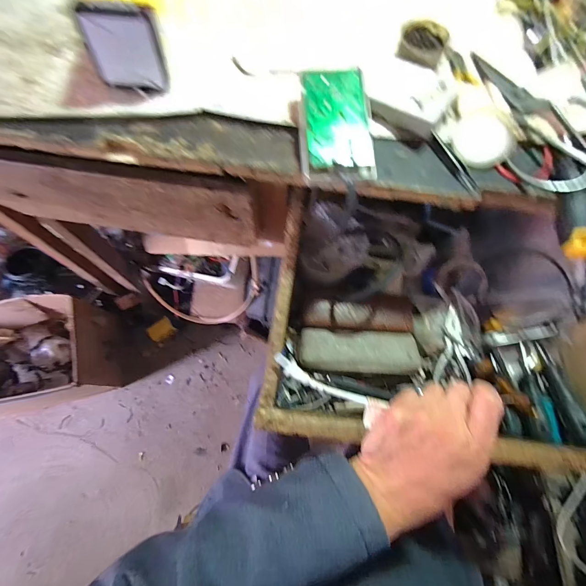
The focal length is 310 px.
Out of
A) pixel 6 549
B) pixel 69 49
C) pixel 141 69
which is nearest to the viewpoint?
pixel 141 69

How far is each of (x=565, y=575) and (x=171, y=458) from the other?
904 millimetres

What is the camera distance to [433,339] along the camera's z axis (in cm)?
41.0

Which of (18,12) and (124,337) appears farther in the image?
(124,337)

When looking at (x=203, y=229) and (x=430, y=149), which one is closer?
(x=430, y=149)

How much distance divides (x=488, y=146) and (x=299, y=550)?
1.302 feet

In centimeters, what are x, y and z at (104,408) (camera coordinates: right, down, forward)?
(-58.0, 35.5, 95.5)

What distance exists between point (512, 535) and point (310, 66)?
0.96m

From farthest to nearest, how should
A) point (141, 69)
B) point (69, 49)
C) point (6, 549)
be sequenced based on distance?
point (6, 549)
point (69, 49)
point (141, 69)

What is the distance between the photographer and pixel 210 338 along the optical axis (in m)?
1.08

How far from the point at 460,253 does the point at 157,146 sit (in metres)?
0.39

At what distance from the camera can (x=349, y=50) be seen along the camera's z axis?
0.34 m

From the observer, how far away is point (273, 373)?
32.1 centimetres

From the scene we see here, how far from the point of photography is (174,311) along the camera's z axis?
88.1 cm

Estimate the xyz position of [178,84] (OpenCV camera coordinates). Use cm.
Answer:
(-11.7, -21.3, 31.7)

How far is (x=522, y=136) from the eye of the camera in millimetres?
309

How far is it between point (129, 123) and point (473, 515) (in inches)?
36.09

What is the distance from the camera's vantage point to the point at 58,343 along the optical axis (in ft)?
2.95

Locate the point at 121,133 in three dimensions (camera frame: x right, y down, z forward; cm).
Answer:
(-16.5, -15.4, 30.0)

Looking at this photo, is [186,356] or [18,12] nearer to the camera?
[18,12]

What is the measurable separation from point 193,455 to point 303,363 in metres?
0.74

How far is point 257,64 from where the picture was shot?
0.33m

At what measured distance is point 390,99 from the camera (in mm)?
308
